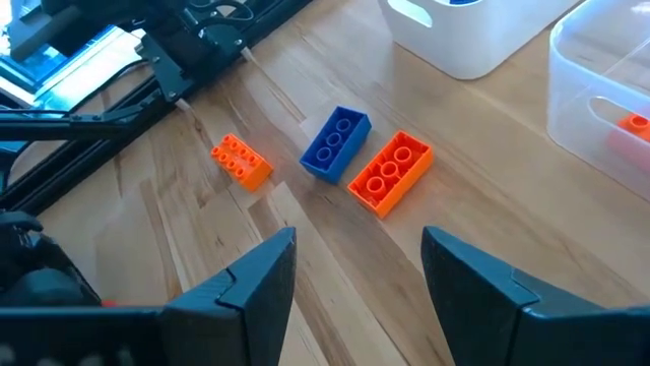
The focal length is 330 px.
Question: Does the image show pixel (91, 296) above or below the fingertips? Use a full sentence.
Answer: Pixel (91, 296) appears below the fingertips in the image.

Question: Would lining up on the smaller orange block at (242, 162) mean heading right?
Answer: no

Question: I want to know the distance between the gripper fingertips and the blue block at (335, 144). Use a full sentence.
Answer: The separation between the fingertips and the blue block at (335, 144) measures 183mm.

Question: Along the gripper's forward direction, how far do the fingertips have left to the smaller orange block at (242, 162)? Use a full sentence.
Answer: Along where the gripper points, the separation between its tips and the smaller orange block at (242, 162) is 209mm.

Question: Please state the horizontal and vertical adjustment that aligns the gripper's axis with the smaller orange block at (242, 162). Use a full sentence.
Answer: In the gripper's frame, pointing the fingers straight at the smaller orange block at (242, 162) calls for a shift of 98mm to the left and 37mm down.

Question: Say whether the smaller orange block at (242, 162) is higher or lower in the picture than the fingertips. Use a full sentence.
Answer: In the picture, the smaller orange block at (242, 162) appears higher than the fingertips.

